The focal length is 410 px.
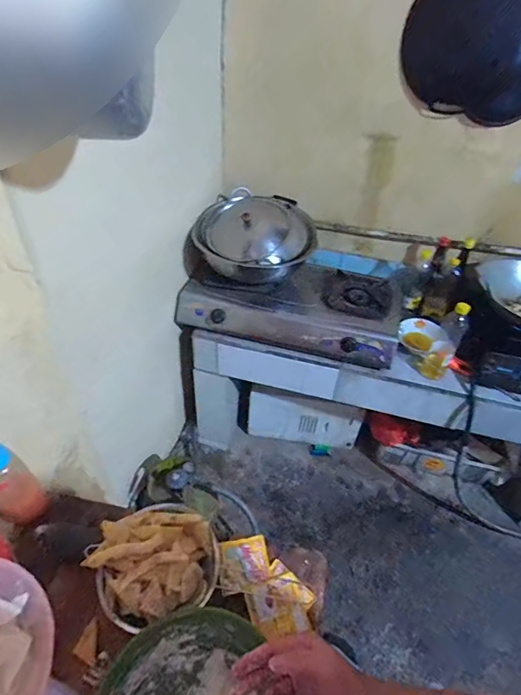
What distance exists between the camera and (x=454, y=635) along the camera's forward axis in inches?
49.36

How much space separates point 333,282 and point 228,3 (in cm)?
81.5

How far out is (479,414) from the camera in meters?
1.224

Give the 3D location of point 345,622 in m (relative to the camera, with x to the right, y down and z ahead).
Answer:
(0.259, 0.839, 1.238)

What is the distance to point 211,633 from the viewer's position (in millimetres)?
555

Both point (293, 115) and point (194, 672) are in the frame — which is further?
point (293, 115)

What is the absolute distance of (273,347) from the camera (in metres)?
1.288

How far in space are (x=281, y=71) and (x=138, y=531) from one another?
1.487m

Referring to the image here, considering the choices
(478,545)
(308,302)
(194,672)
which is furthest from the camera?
(478,545)

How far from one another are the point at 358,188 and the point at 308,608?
143.6cm

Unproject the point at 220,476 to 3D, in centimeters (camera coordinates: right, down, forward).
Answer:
(-15.2, 48.7, 154.0)

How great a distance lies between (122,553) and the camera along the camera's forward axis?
1.890 ft

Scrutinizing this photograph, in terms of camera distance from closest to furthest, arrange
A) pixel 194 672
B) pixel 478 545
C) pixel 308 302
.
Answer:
pixel 194 672 → pixel 308 302 → pixel 478 545

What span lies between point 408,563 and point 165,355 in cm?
115.9

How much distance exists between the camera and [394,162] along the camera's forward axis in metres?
1.416

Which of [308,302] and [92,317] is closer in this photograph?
[308,302]

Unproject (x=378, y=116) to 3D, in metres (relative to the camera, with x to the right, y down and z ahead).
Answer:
(0.373, -0.728, 1.304)

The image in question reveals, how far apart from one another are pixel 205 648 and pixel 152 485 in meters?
0.752

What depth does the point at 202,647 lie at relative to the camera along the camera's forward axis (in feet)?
1.881

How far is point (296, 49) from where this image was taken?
1.337 metres

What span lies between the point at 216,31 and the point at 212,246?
56.6 centimetres

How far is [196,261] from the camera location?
1.255 meters

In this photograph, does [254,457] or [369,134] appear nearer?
[369,134]
